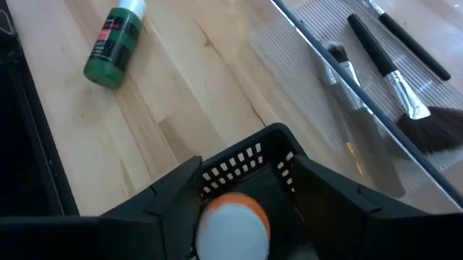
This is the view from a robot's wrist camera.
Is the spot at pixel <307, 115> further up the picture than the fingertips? yes
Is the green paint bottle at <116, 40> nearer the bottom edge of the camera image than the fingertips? no
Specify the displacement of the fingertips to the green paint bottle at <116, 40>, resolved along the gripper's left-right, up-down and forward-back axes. 4.8 inches left, 2.2 inches up, 5.7 inches forward
